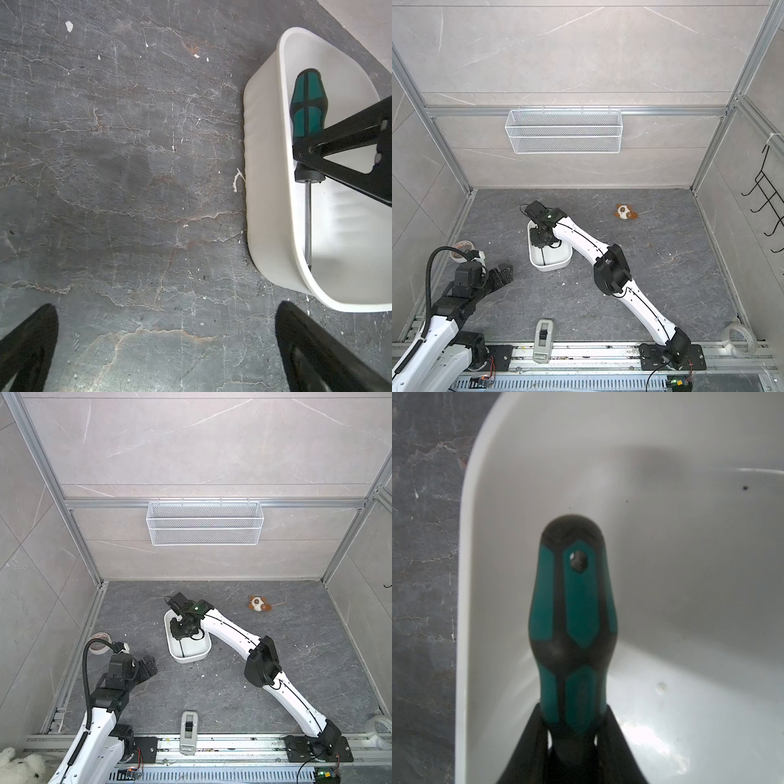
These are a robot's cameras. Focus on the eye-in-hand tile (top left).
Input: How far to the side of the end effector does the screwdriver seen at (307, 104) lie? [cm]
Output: Close to 13.1 cm to the right.
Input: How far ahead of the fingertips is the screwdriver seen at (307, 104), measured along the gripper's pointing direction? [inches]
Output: 6.1 in along the approach axis.
